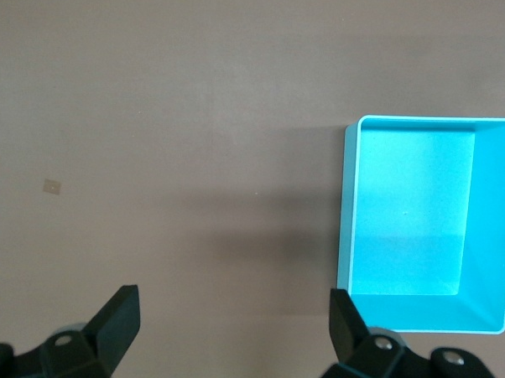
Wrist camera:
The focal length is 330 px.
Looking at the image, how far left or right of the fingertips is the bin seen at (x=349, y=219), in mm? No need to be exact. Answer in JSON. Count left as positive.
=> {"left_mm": -150}
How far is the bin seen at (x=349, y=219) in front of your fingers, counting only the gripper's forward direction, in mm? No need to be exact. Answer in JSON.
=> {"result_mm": 322}
